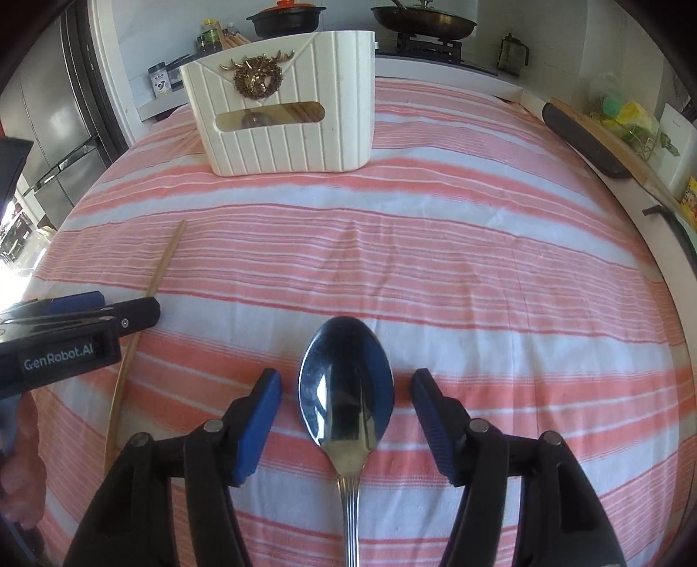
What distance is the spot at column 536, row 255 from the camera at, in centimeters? 15.7
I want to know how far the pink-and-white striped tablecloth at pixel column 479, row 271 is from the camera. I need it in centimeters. 15.1
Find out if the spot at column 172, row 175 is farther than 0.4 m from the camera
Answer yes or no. No.
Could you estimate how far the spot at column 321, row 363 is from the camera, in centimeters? 10.8
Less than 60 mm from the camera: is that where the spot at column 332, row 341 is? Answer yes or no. No.
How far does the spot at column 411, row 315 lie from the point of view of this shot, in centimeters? 13.7
